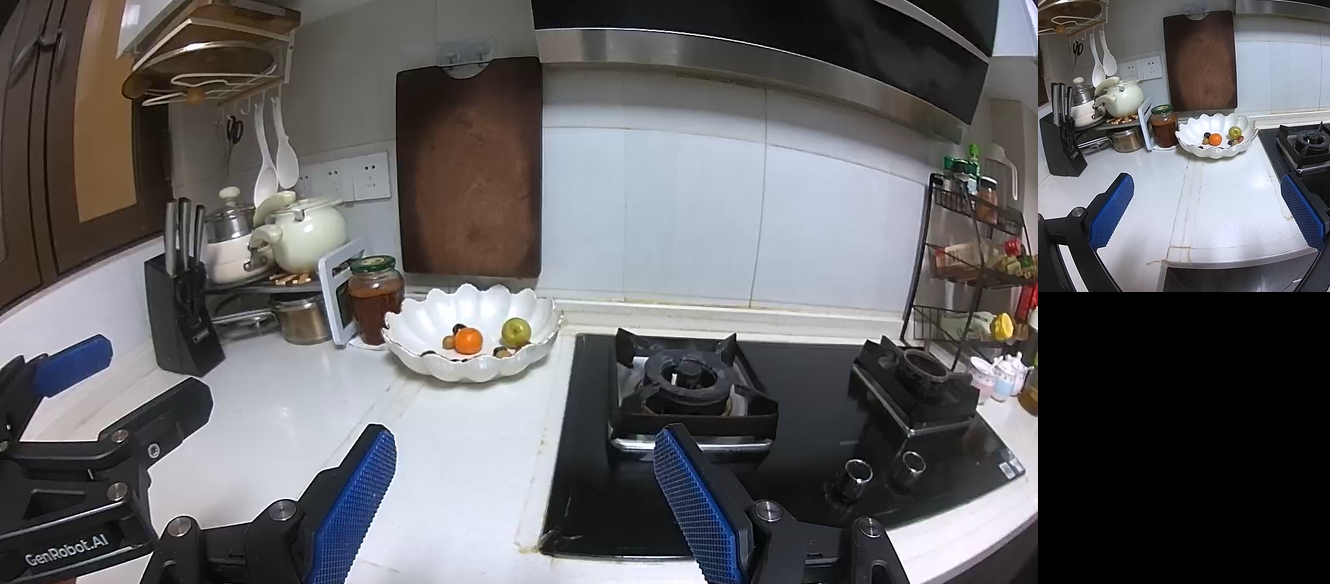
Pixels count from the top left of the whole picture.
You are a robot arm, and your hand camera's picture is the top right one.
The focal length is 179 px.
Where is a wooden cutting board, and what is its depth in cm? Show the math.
Location: (1200, 62)
Opposite edges: (1166, 63), (1236, 59)
Size in the image = √((1236 - 1166)² + (63 - 59)²) = 70 px
Actual size ≈ 26.9 cm
Distance = focal length · actual size / size in the image = 179 · 26.9 / 70 = 68.8 cm
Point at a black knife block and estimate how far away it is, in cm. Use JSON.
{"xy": [1062, 146], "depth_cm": 44.5}
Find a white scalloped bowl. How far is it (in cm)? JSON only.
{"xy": [1239, 148], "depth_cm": 51.8}
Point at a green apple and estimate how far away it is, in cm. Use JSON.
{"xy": [1235, 132], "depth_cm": 63.1}
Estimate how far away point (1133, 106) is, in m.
0.619
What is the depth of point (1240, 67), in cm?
68.3
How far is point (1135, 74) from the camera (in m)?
0.699
